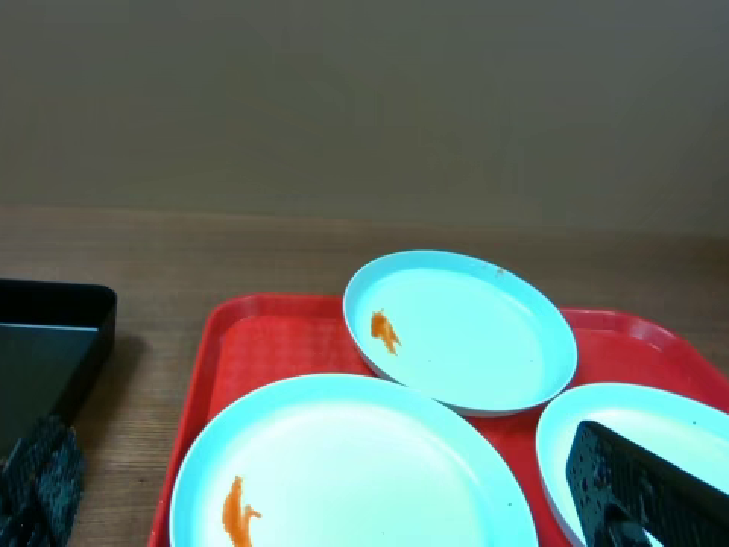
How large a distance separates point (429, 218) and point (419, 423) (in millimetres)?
378

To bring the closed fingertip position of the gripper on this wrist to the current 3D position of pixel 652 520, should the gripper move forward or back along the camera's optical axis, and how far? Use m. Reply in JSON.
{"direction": "back", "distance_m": 0.020}

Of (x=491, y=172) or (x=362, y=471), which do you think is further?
(x=491, y=172)

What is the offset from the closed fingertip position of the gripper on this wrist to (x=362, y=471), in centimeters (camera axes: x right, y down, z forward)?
(0.7, 8.3, 19.6)

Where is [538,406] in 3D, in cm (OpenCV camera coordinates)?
(11.7, 9.0, 34.3)

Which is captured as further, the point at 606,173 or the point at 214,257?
the point at 606,173

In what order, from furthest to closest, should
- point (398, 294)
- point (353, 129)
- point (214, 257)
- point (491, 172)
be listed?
1. point (491, 172)
2. point (353, 129)
3. point (214, 257)
4. point (398, 294)

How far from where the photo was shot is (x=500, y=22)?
54.5 centimetres

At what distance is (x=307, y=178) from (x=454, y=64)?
0.690 ft

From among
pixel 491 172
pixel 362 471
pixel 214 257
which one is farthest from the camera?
pixel 491 172

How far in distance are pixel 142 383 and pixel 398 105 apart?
41.0 centimetres

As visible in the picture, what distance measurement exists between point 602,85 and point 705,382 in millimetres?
361

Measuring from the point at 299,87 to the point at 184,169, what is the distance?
0.165m

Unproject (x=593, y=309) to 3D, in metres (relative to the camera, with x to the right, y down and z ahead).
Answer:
(0.212, 0.033, 0.476)

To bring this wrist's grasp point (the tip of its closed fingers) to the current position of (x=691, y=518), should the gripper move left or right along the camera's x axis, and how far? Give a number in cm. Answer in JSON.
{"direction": "right", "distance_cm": 5.1}

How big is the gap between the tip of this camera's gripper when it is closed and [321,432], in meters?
0.223

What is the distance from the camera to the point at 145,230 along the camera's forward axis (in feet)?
1.744

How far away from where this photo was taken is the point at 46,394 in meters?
0.305

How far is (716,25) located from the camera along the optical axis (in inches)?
23.18

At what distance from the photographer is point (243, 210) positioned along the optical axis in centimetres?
60.4

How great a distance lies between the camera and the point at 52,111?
0.511m

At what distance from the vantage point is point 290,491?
271mm

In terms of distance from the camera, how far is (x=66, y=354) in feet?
1.112

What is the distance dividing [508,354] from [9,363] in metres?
0.372

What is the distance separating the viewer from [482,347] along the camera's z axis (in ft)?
1.349

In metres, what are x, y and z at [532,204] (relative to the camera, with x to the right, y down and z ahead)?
(0.219, -0.091, 0.668)

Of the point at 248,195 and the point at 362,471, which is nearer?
the point at 362,471
